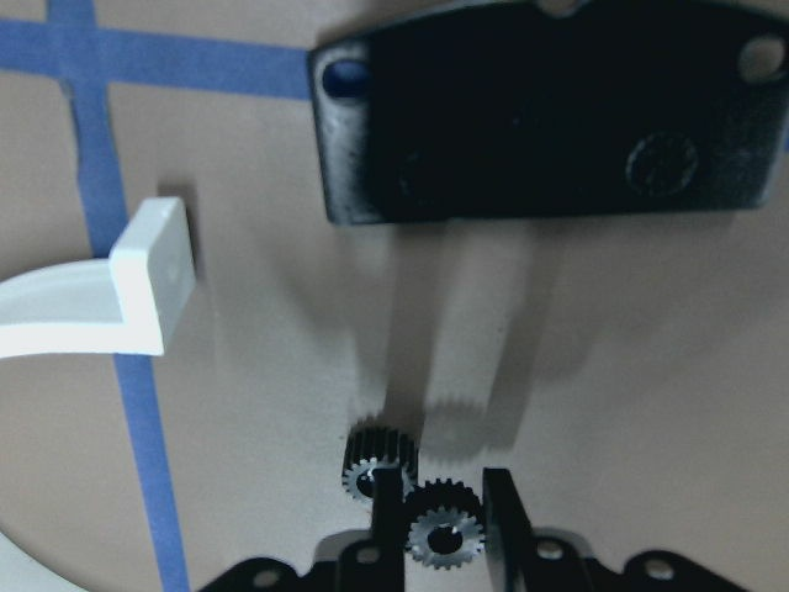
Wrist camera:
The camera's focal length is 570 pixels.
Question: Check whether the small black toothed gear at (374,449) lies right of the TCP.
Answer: No

